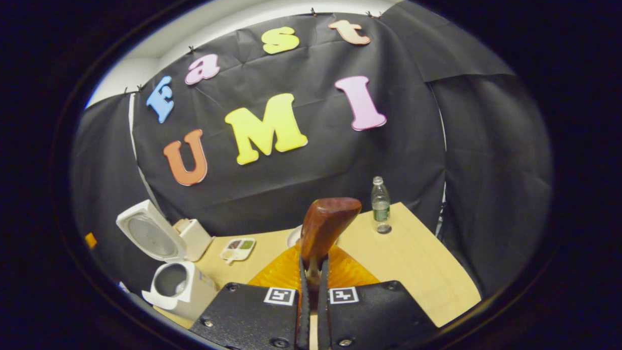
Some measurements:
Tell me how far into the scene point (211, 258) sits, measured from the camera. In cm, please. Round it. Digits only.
55
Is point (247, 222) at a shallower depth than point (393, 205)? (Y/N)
N.
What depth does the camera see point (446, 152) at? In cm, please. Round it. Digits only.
67
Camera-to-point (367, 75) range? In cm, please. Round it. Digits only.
62
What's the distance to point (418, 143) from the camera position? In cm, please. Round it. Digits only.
69
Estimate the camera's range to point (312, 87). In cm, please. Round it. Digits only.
66
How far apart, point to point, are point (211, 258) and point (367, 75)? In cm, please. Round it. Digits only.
123
